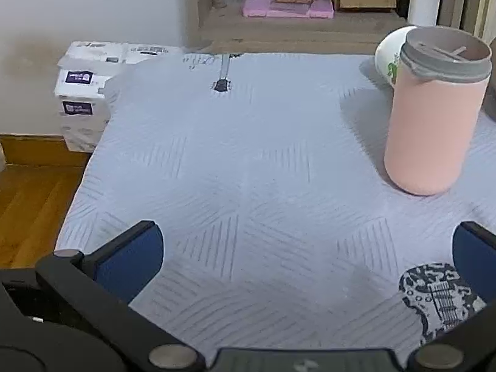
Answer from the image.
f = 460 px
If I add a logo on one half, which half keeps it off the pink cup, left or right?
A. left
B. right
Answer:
A
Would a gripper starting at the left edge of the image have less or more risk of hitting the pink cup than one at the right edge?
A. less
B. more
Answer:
A
